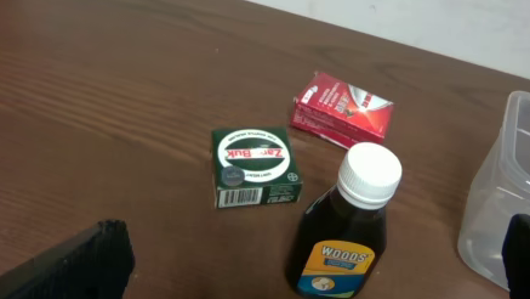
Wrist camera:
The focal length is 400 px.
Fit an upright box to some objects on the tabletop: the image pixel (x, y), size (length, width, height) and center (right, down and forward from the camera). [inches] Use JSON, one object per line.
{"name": "green box", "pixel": [252, 165], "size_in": [2.4, 2.2, 1.2], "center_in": [-0.4, 0.6, 12.4]}

